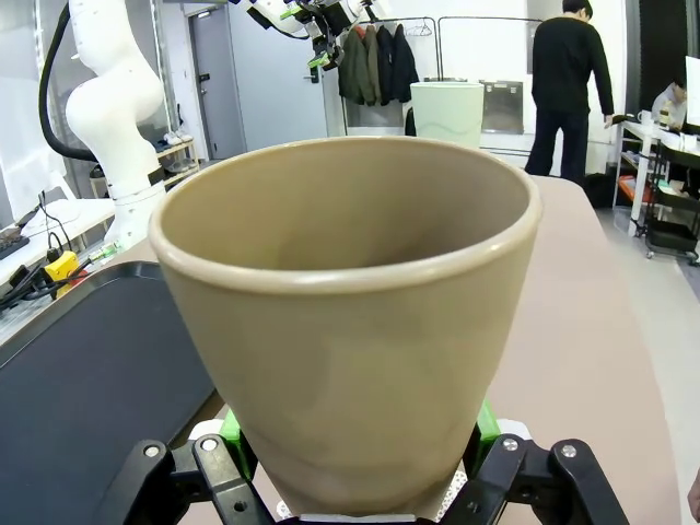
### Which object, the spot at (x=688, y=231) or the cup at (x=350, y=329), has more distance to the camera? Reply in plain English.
The spot at (x=688, y=231) is further away.

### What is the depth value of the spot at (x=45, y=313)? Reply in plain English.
It's 33.2 centimeters away.

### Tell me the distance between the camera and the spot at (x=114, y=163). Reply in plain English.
I'd say 59.5 centimeters.

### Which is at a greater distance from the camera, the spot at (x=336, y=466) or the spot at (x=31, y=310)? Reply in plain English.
The spot at (x=31, y=310), I'd say.

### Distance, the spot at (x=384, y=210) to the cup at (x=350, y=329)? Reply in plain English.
My estimate is 6.8 centimeters.

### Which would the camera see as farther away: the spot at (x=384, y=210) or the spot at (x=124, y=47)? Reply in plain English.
I'd go with the spot at (x=124, y=47).

